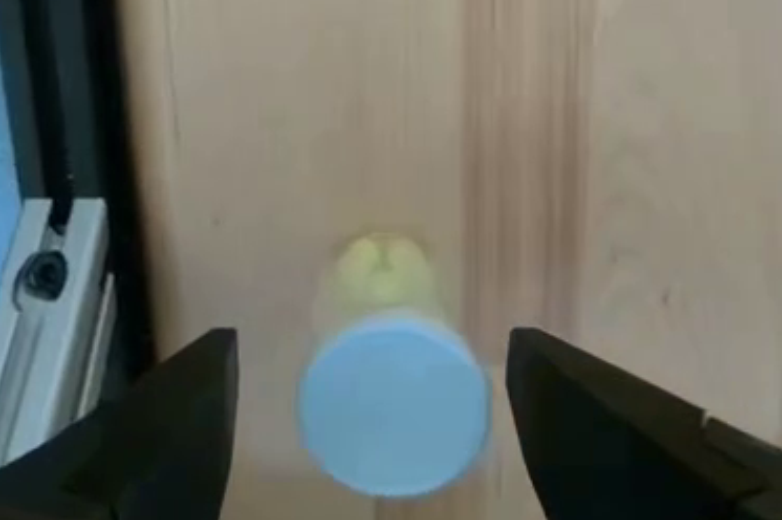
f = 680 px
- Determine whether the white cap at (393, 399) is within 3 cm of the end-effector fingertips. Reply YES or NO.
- YES
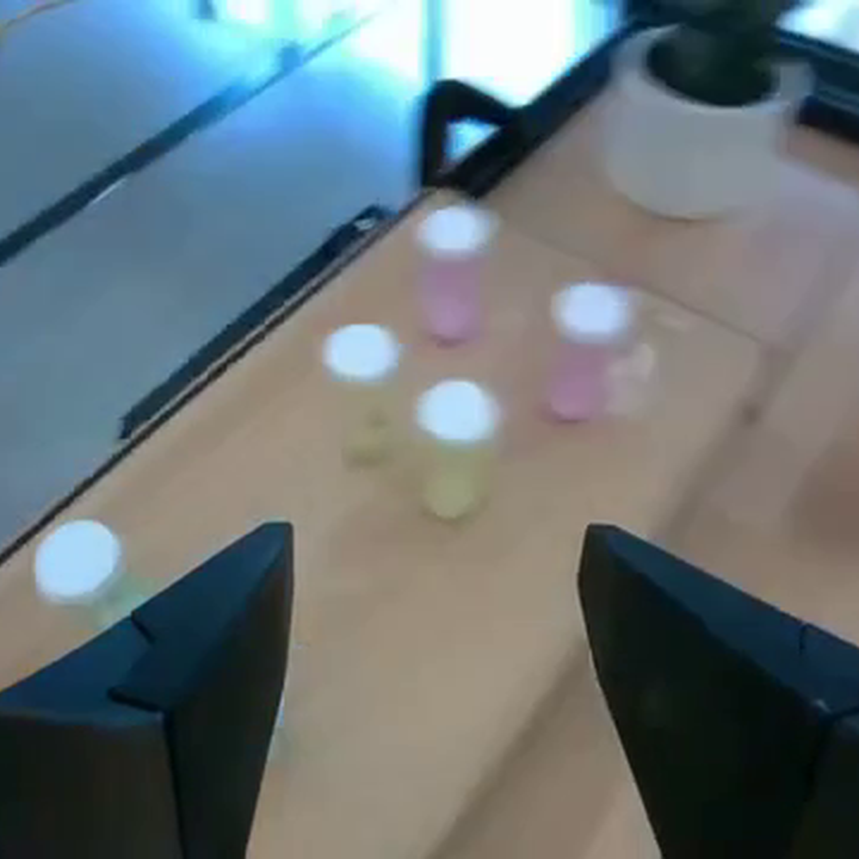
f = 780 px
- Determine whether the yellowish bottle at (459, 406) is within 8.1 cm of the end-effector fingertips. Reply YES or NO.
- NO
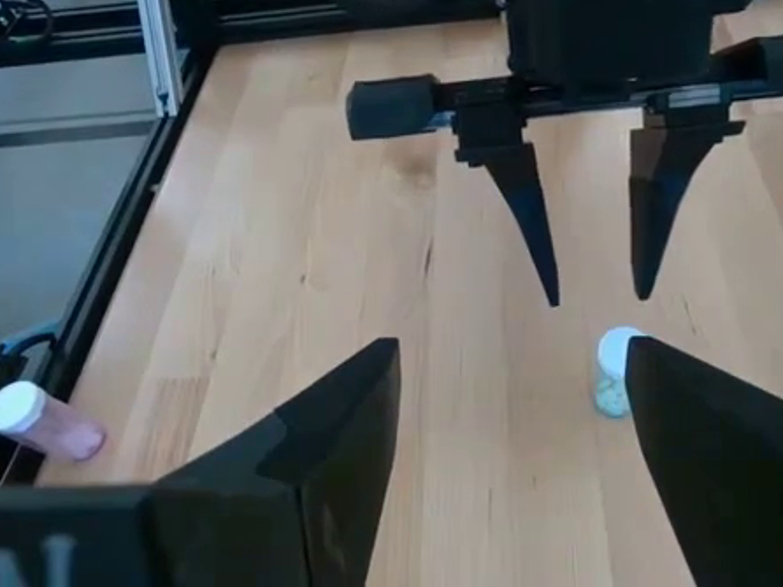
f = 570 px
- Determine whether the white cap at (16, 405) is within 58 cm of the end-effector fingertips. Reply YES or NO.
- YES
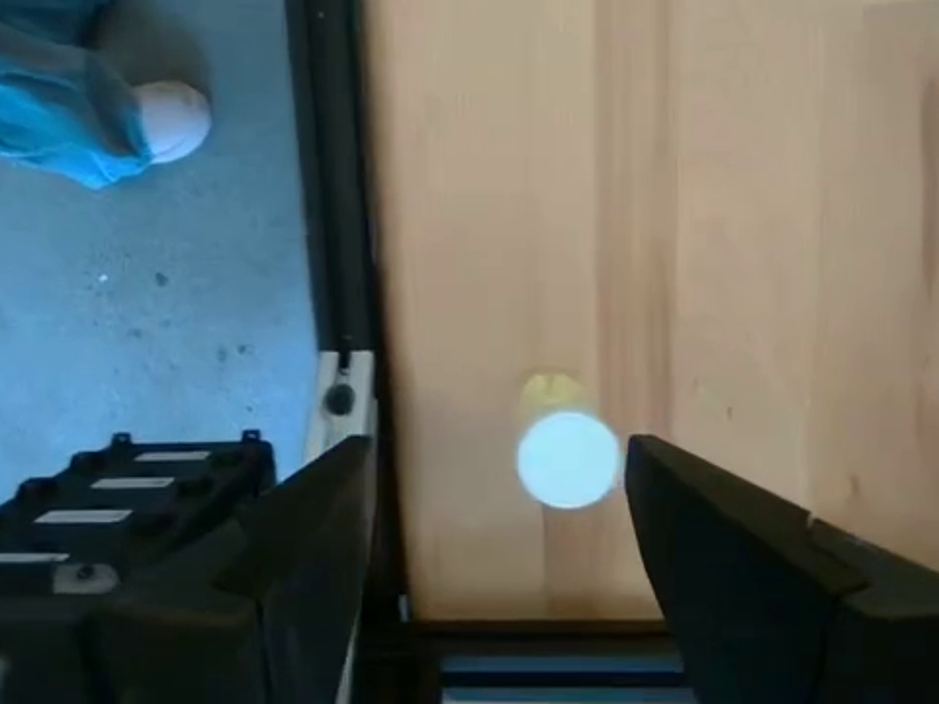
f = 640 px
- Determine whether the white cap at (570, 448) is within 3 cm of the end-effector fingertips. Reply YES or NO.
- NO
